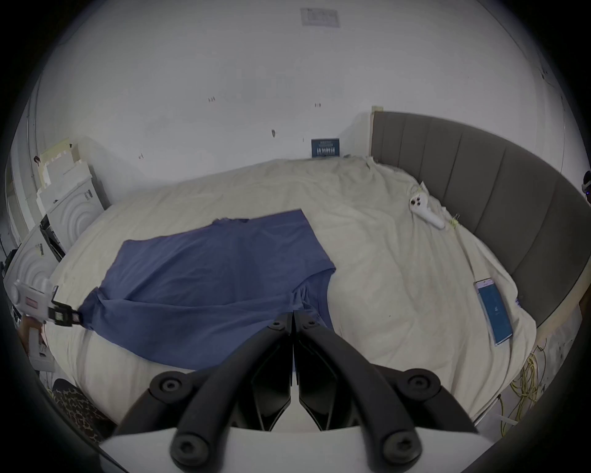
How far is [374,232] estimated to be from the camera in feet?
1.255

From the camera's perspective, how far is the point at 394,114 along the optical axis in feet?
1.951

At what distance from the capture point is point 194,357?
0.200 m

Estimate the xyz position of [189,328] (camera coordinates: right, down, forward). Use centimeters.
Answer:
(-18.3, 15.7, 23.8)

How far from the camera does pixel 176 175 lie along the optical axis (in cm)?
97.1

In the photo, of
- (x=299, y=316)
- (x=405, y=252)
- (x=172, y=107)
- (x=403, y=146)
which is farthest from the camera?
(x=172, y=107)

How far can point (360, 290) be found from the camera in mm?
280

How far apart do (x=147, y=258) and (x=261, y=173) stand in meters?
0.604

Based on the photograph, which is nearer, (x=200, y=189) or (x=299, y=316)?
(x=299, y=316)

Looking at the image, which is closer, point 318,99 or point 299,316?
point 299,316

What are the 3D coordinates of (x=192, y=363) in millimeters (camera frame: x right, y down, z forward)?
(-158, 195, 191)

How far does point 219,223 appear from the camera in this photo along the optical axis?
0.449 m

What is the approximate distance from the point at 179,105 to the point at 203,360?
4.057ft

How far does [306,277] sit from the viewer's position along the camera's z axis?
31.0 centimetres

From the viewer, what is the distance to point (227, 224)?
439 mm

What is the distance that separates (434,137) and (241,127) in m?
0.958

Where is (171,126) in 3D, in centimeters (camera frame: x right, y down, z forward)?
(-77.9, -69.4, 76.8)

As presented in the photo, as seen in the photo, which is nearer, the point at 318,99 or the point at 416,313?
the point at 416,313

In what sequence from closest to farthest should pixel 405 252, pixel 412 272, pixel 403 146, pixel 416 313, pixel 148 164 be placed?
1. pixel 416 313
2. pixel 412 272
3. pixel 405 252
4. pixel 403 146
5. pixel 148 164

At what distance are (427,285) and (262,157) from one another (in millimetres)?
1033

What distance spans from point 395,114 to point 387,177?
33.4 cm

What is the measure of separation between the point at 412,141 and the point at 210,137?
1.054m

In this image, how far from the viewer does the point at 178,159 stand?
0.912 metres
